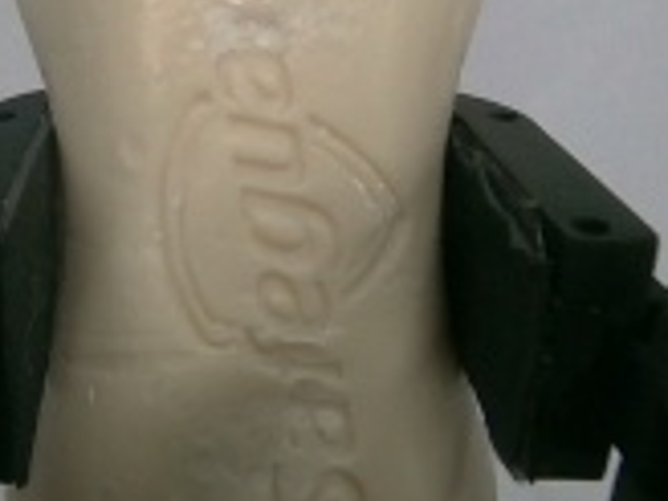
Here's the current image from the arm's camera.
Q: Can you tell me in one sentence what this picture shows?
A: A cream-coloured object with raised or pressed lettering on it is held between two black gripper fingers.
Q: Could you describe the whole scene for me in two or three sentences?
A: A smooth, beige object with a narrowed middle fills the centre of the view, with lettering and a curved, pointed outline moulded into its surface. Black gripper fingers sit on its left and right sides. The background is a plain pale grey.
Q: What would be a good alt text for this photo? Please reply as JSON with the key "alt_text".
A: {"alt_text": "Close-up of a beige object with moulded lettering between two black gripper fingers against a pale background"}
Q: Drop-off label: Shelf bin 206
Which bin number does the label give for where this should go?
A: Bin 206
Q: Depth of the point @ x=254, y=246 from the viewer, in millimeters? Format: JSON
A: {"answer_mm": 85}
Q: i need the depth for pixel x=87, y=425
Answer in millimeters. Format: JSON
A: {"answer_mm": 86}
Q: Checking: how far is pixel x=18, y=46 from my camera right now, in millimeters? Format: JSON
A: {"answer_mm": 175}
